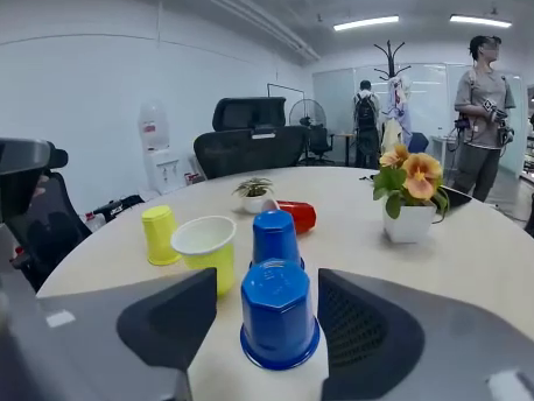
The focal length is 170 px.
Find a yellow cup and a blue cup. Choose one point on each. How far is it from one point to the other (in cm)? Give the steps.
Yellow cup: pixel (157, 219), depth ~ 22.9 cm
Blue cup: pixel (274, 236), depth ~ 18.3 cm
Gap across the image ~ 16.8 cm
Depth gap = 22.9 - 18.3 = 4.6 cm
Straight-line distance = sqrt(gap across the image**2 + depth gap**2) = sqrt(16.8**2 + 4.6**2) = 17.4 cm
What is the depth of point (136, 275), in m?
0.208
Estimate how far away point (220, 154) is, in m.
0.693
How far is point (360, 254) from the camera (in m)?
0.228
